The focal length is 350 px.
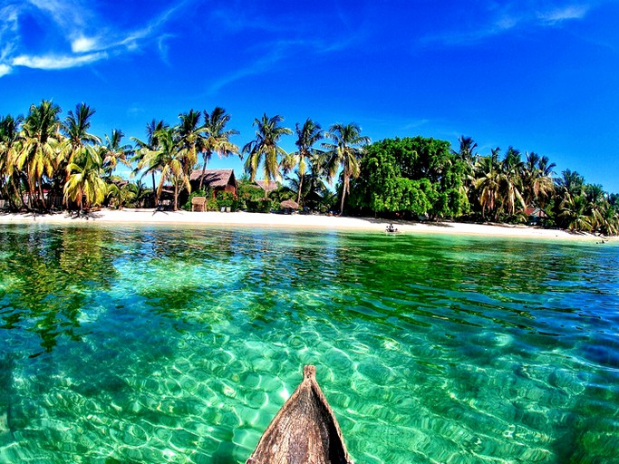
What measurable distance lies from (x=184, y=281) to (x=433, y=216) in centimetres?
4808

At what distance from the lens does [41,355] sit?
5.15 m

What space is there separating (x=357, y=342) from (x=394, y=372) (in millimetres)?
1082

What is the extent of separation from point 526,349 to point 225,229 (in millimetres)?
28339

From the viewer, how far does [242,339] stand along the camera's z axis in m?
5.97

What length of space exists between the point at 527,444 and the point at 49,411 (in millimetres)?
5170

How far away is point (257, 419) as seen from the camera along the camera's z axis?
12.8 feet

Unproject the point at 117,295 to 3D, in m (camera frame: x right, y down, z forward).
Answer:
(-4.57, 1.52, 8.37)

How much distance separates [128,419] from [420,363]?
3.89 metres

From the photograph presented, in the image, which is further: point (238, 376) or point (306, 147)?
point (306, 147)

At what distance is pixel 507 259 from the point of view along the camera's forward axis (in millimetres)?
18508

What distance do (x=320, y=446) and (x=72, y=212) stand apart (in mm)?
45682

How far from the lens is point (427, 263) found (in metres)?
15.4

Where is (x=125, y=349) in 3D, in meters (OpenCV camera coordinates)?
(-2.85, 1.82, 5.45)

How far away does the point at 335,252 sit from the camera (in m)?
18.2

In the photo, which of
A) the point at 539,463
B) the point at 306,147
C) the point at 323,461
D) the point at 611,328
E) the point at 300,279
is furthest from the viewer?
the point at 306,147

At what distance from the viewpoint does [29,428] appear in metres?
3.67

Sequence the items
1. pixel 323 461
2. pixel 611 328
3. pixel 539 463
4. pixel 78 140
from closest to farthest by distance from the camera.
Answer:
pixel 323 461 < pixel 539 463 < pixel 611 328 < pixel 78 140

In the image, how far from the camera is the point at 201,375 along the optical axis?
15.6 feet

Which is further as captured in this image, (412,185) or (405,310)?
(412,185)

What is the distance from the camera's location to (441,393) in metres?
4.40

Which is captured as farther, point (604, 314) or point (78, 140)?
point (78, 140)

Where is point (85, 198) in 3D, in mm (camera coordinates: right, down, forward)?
(-25178, -3833, 39652)
